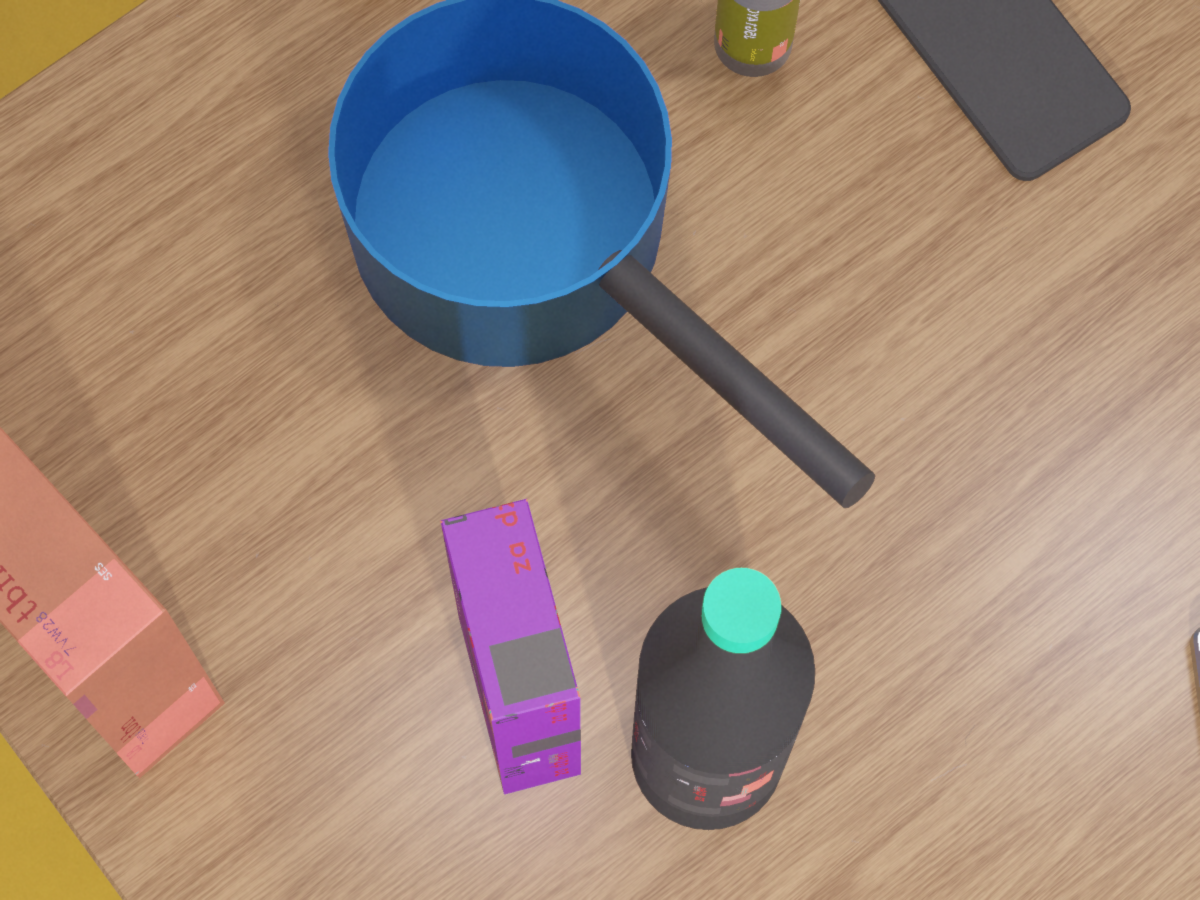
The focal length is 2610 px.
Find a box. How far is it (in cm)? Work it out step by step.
Pixel: (515, 645)
Opposite edges: (469, 658), (562, 634)
Apparent size = sqrt((562 - 469)^2 + (658 - 634)^2) = 96 px
True size ≈ 4.1 cm
Distance from the camera = focal length * true size / apparent size = 2610 * 4.1 / 96 = 111.5 cm
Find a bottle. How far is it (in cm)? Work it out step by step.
Pixel: (719, 701)
Opposite edges: (636, 691), (808, 706)
Apparent size = sqrt((808 - 636)^2 + (706 - 691)^2) = 173 px
True size ≈ 7.3 cm
Distance from the camera = focal length * true size / apparent size = 2610 * 7.3 / 173 = 110.1 cm
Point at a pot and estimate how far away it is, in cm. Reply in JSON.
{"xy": [532, 203], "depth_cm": 138.0}
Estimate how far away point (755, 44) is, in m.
1.370
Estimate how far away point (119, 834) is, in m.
1.282
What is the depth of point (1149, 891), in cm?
127.6
